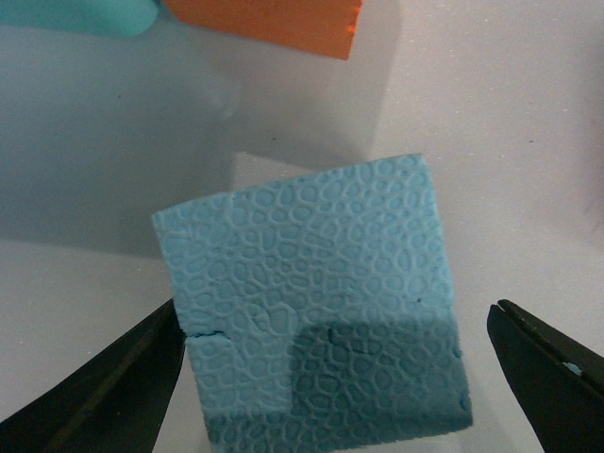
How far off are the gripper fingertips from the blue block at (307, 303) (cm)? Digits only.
2.7
